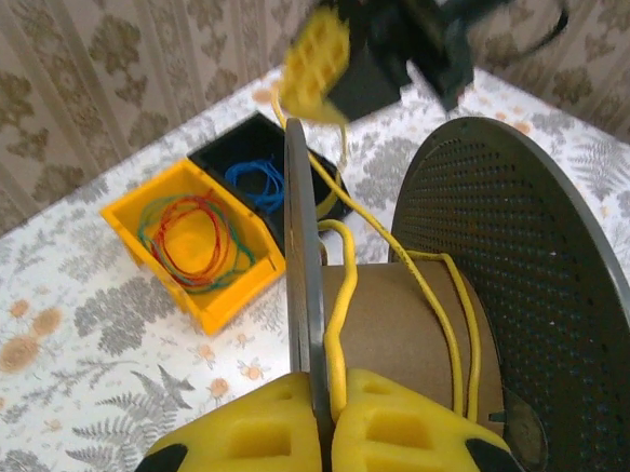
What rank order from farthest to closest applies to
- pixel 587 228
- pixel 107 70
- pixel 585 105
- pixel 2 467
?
pixel 585 105
pixel 107 70
pixel 2 467
pixel 587 228

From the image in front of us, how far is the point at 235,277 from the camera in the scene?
0.51m

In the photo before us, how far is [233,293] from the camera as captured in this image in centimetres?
45.9

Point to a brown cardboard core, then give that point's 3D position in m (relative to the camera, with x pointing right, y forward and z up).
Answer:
(401,337), at (0.026, 0.127, -0.031)

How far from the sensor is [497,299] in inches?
5.04

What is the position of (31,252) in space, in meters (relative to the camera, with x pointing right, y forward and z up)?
(-0.352, 0.521, -0.020)

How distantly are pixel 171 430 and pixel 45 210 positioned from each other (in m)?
0.34

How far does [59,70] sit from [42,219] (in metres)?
0.20

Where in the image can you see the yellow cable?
[343, 294]

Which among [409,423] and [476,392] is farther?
[476,392]

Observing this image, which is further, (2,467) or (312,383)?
(2,467)

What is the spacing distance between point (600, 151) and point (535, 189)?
708 millimetres

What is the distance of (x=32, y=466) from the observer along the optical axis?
1.294 ft

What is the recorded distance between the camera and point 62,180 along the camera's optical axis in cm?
55.4

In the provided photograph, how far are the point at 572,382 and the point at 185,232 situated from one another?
504 millimetres

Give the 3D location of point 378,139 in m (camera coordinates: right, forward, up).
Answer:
(0.100, 0.663, 0.151)

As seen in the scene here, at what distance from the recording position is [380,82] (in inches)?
9.11

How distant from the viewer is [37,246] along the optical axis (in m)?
0.53

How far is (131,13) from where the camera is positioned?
0.50m
